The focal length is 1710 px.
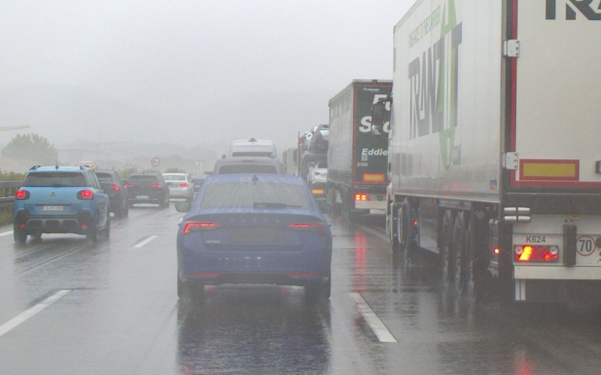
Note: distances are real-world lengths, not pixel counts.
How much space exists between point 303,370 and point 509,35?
458 cm

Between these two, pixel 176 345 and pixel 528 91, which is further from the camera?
pixel 176 345

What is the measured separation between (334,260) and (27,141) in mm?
24508

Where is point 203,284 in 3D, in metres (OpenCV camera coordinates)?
(-1.05, 1.04, 18.48)

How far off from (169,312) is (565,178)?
482 centimetres

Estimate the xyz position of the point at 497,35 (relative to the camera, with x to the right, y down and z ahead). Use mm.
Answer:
(1829, -1398, 15913)

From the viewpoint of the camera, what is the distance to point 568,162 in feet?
52.1

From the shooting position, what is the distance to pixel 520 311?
52.2 ft

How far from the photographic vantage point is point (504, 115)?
15988mm

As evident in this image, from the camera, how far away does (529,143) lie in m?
15.9

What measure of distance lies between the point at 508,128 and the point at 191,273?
4333 millimetres

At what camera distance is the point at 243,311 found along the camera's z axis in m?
18.4

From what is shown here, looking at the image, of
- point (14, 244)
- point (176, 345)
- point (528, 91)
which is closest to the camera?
point (528, 91)

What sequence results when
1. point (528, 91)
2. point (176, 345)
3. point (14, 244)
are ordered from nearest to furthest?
point (528, 91) → point (176, 345) → point (14, 244)

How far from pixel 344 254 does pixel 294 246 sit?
583 millimetres

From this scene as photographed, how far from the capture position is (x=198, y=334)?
60.6ft

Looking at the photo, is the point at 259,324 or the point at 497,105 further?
the point at 259,324

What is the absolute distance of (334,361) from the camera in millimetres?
18493

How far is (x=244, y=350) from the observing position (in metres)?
18.5

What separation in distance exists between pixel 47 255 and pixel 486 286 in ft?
90.0

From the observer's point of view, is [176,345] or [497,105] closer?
[497,105]

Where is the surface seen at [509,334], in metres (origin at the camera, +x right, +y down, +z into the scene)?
(1.94, 1.36, 15.95)

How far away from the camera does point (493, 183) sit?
631 inches
